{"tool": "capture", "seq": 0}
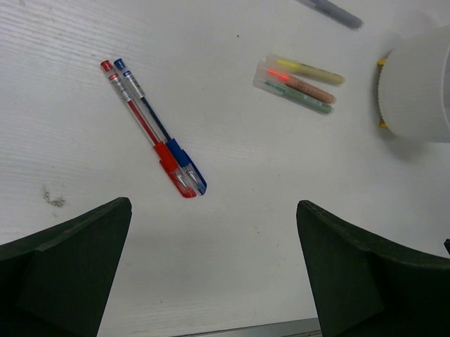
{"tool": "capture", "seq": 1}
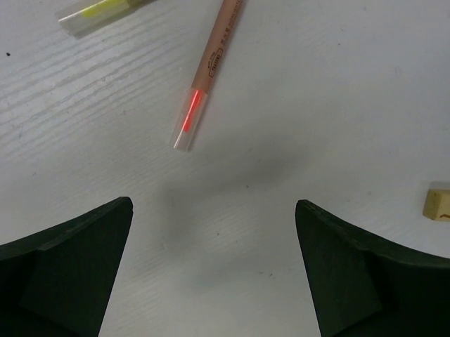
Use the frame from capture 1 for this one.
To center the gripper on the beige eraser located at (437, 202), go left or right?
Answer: right
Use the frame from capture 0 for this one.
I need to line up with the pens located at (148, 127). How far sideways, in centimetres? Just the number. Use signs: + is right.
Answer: -6.3
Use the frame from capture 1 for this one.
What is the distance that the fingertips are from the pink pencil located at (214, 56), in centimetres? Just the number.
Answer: 8.8
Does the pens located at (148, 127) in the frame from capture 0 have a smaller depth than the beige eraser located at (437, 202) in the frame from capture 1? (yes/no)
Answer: no
